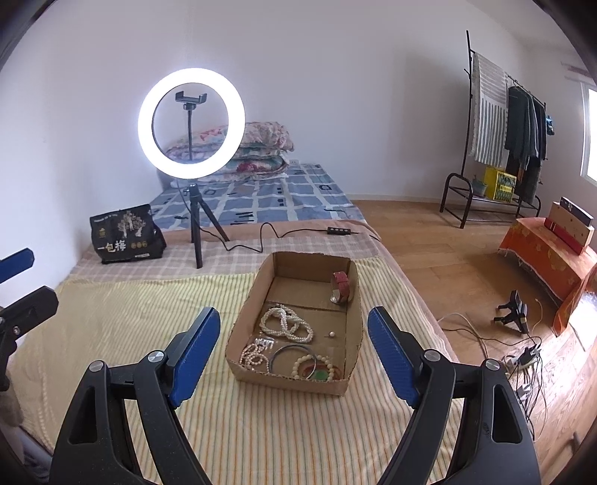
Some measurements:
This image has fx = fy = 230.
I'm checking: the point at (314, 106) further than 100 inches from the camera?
No.
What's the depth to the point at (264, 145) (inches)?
43.5 inches.
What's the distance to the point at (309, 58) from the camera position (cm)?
122.5 centimeters.
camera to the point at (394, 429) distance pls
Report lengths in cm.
20.9 centimeters.
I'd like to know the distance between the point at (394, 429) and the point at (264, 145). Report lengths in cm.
121.7 centimeters.
